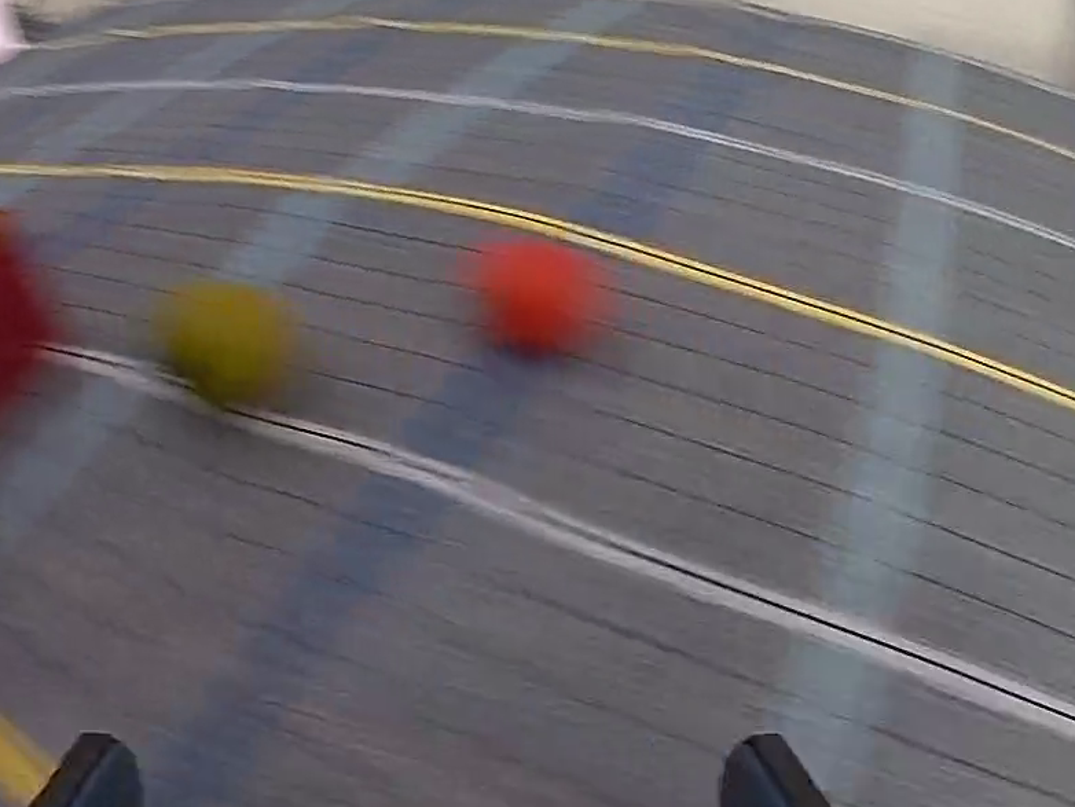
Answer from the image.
Input: 0.06 metres of clearance, enough for the red fruit at x=538, y=290?
Output: yes
Input: Estimate the real-world distance between the green fruit at x=224, y=334 and the red fruit at x=538, y=290.
Output: approximately 0.081 metres
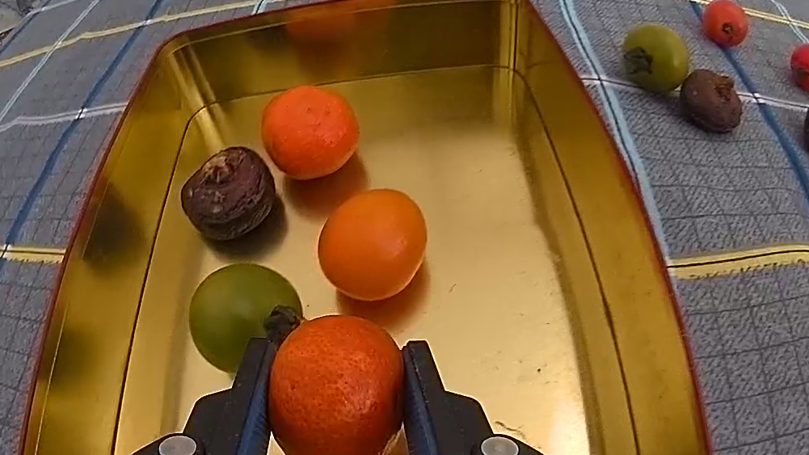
Input: 0.07 metres of clearance, enough for the dark brown fruit at x=226, y=200?
Output: yes
Input: Estimate the real-world distance between the dark brown fruit at x=226, y=200 and the green fruit at x=231, y=305.
Output: approximately 0.057 metres
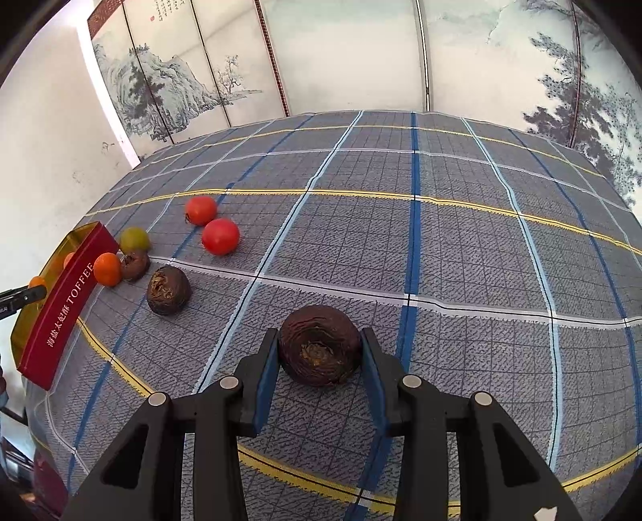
Input: 0.055 metres of clearance, enough for the dark brown wrinkled fruit at x=319, y=342?
Output: yes
Input: Estimate the real-world distance between the dark brown wrinkled fruit at x=319, y=342 and the orange at x=108, y=275.
Output: approximately 0.243 metres
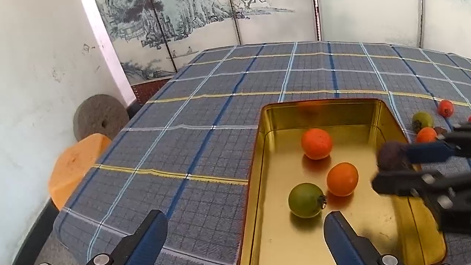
Input: Estimate the real-world distance between the gold tin tray at x=285, y=256 and the orange stool at x=79, y=157.
Output: approximately 0.871 metres
